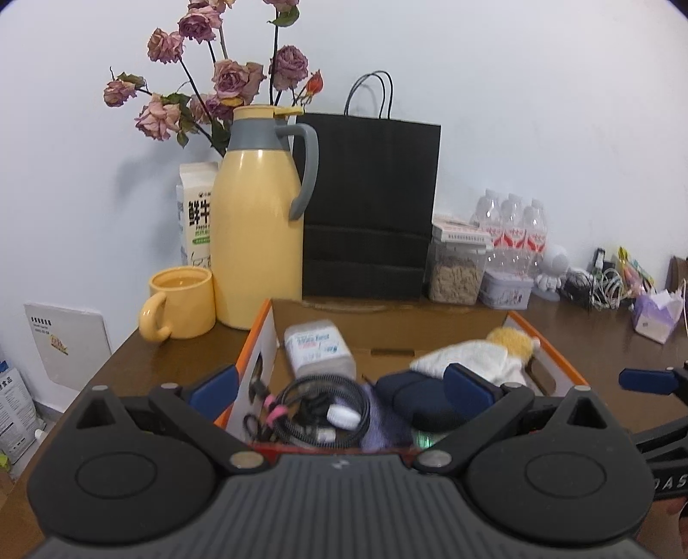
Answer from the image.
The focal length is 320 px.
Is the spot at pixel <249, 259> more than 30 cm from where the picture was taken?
Yes
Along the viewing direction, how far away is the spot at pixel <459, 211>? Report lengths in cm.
65.7 cm
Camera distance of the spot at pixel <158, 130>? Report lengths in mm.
372 mm
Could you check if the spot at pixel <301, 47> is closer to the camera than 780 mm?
Yes
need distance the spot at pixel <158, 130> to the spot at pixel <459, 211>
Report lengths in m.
0.601 m
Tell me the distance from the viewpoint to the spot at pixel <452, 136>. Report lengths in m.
0.598 m
